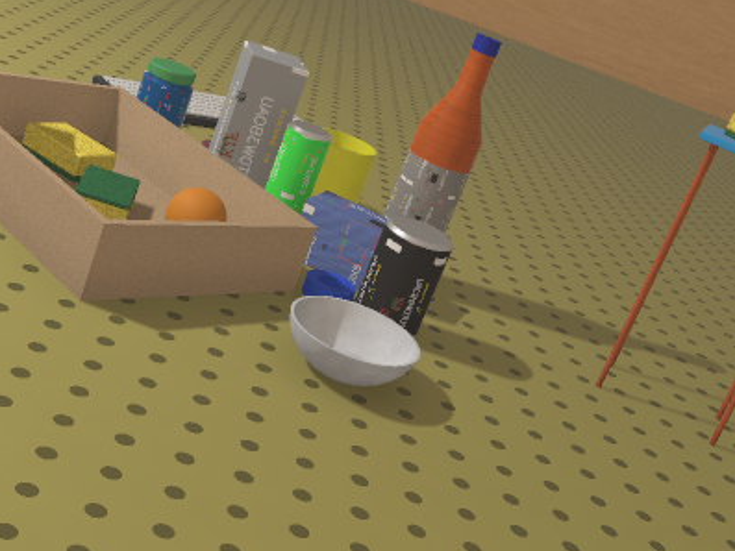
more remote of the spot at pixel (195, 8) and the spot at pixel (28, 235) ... The spot at pixel (195, 8).
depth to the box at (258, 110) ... 1.2 m.
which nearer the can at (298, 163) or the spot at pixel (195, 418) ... The spot at pixel (195, 418).
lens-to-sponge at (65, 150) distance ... 1.2 m.
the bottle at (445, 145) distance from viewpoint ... 1.2 m.
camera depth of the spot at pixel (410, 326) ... 1.1 m.
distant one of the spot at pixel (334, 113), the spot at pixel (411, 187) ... The spot at pixel (334, 113).
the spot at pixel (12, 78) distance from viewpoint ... 1.2 m.
